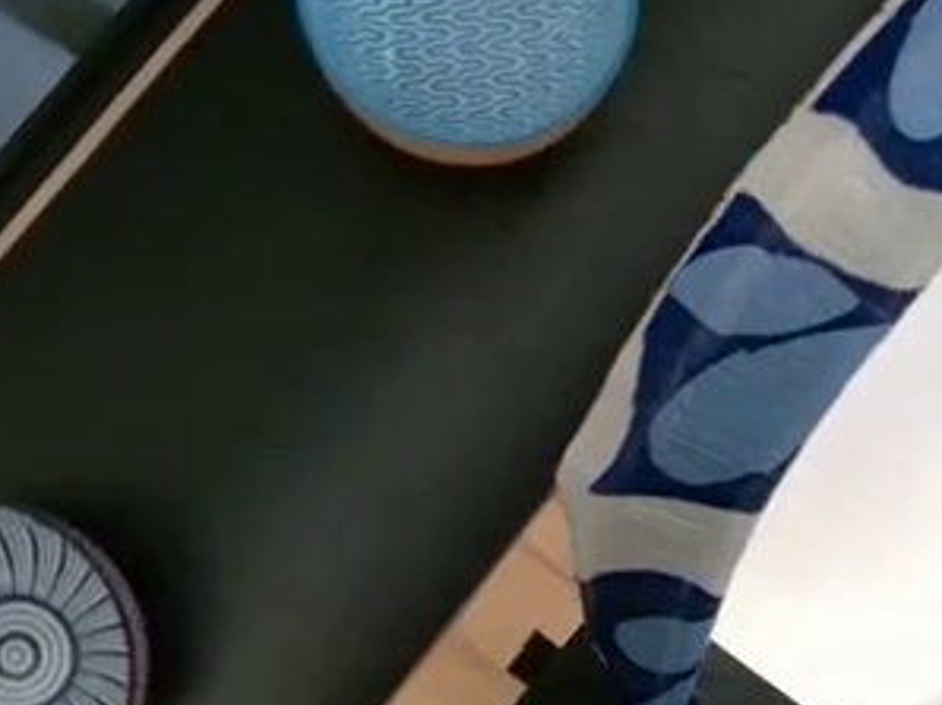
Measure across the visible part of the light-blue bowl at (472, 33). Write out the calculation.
Actual span ~ 10.9 cm
Edges: (314, 52), (627, 52)
Span in pixels = 627 - 314 = 313 px
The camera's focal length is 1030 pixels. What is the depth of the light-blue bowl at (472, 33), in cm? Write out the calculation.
Depth = focal length * actual span / span in pixels = 1030 * 10.9 / 313 = 35.9 cm
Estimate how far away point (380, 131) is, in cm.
35.8
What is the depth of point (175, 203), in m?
0.394
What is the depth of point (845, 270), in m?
0.069
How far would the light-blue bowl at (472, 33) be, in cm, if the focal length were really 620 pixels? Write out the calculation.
Depth = focal length * actual span / span in pixels = 620 * 10.9 / 313 = 21.6 cm
